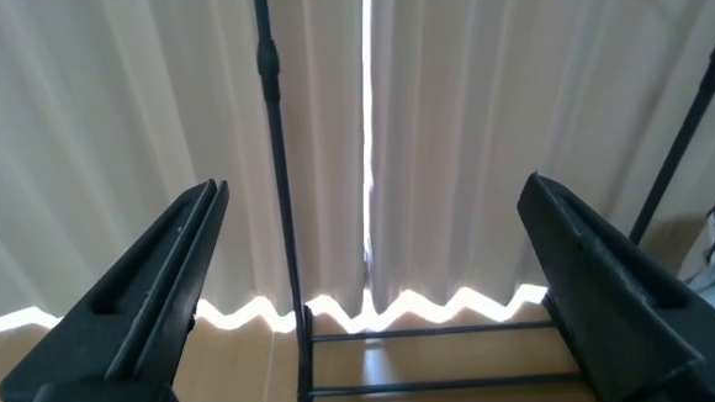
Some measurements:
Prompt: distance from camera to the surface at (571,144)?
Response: Maybe 38.5 inches.

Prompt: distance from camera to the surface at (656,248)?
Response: Maybe 45.1 inches.

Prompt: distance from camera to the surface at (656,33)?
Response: Maybe 32.6 inches.

